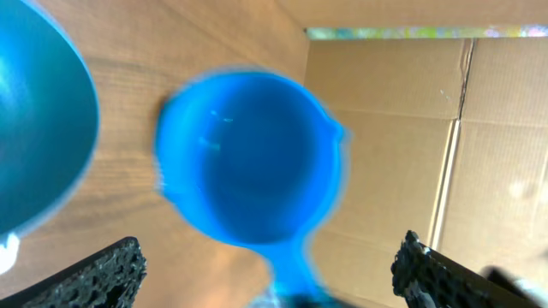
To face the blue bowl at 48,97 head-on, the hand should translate 7.2 inches left and 0.6 inches up.
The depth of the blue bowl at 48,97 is 8.8 inches.
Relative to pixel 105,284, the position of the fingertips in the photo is higher.
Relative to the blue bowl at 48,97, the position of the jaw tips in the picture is lower.
